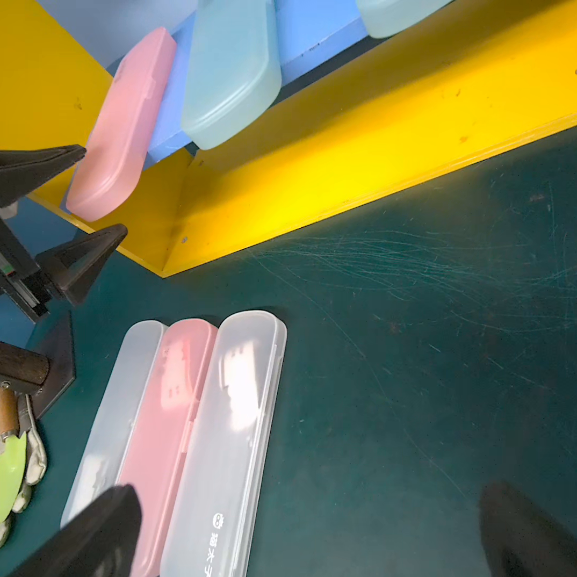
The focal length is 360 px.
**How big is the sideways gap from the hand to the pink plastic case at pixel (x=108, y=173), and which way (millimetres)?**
About 157 millimetres left.

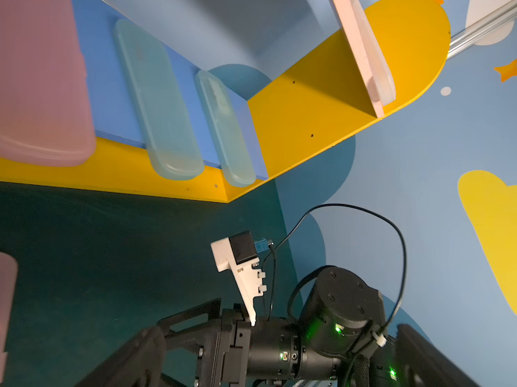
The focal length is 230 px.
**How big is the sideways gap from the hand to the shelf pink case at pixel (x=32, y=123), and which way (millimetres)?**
About 200 millimetres left.

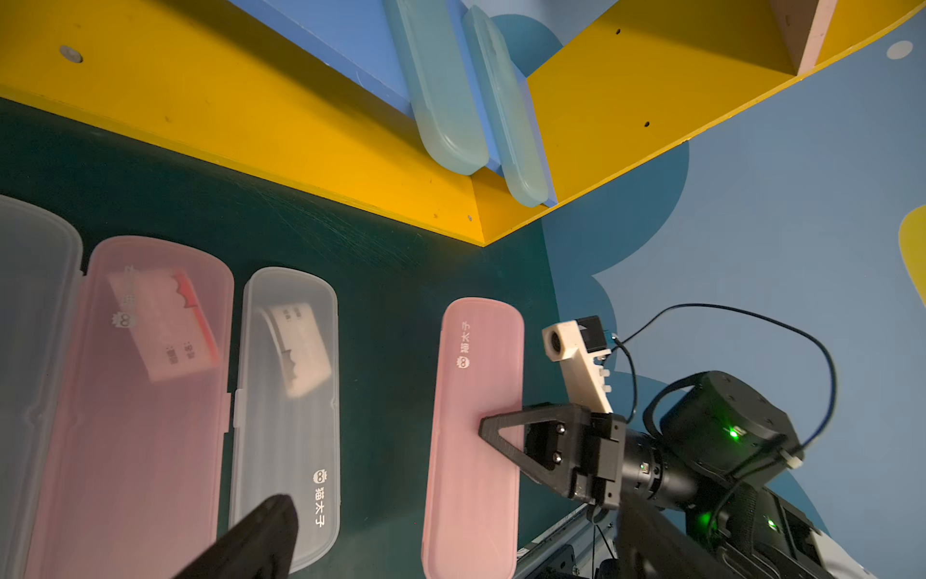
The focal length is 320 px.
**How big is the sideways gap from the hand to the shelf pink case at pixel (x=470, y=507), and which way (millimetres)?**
About 11 millimetres right.

